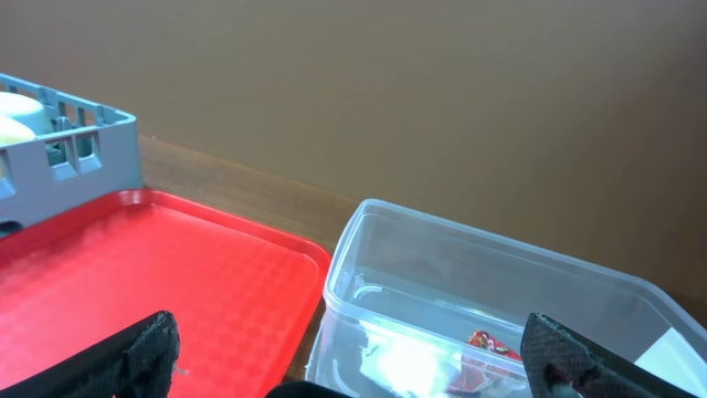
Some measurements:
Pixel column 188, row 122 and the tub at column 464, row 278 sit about 53.7 cm from each other.
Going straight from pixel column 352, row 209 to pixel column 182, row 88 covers 36.5 cm.
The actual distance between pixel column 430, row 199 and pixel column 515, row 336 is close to 26.9 cm.
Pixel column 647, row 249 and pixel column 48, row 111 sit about 92.4 cm from each other.
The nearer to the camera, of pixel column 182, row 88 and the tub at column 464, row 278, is the tub at column 464, row 278.
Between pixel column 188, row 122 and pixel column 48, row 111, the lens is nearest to pixel column 48, row 111.
